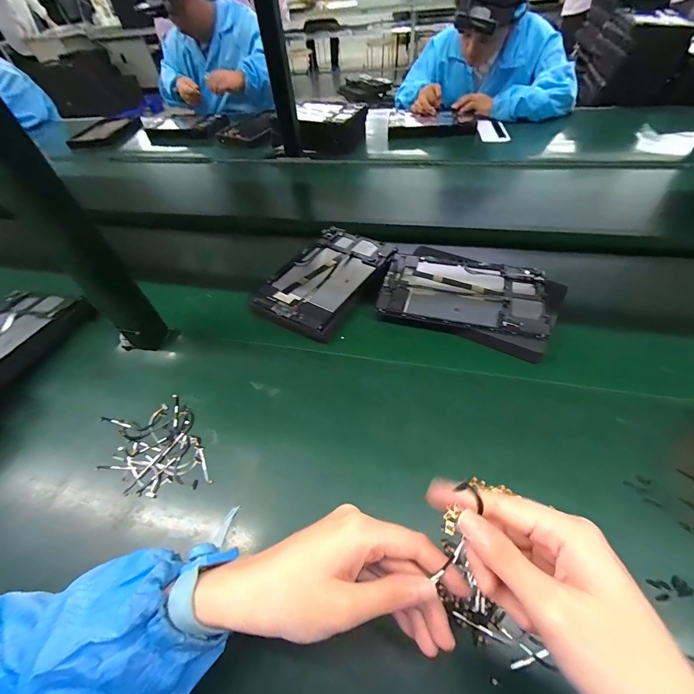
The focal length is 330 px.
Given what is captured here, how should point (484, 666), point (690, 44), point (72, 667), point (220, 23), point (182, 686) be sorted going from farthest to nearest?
point (220, 23)
point (690, 44)
point (484, 666)
point (182, 686)
point (72, 667)

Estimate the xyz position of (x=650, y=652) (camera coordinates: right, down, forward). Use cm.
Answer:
(12.4, 12.4, 13.5)

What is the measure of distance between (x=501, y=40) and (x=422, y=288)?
2.981ft

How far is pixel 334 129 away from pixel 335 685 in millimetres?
1098

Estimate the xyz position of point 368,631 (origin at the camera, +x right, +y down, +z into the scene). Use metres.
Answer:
(0.019, 0.249, 0.290)

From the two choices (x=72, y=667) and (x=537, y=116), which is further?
(x=537, y=116)

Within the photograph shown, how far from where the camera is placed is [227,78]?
1203mm

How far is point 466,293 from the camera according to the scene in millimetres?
506

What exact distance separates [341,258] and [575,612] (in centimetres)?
53.5

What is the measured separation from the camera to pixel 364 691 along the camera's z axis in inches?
10.61

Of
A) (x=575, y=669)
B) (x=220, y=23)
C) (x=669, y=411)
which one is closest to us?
(x=575, y=669)

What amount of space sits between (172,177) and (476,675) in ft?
4.083

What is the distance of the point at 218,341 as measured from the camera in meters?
0.514

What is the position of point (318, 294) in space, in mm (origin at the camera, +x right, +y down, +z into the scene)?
(-46, -84, 531)

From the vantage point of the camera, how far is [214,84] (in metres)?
1.225

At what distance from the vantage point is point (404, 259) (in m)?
0.569

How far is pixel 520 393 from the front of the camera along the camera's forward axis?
474 mm

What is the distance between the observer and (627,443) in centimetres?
40.5

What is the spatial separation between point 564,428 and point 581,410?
0.032m

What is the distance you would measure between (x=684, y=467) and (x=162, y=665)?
51.3 centimetres

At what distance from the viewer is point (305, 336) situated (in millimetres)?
494

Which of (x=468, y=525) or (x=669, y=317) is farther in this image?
(x=669, y=317)

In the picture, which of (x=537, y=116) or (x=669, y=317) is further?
(x=537, y=116)
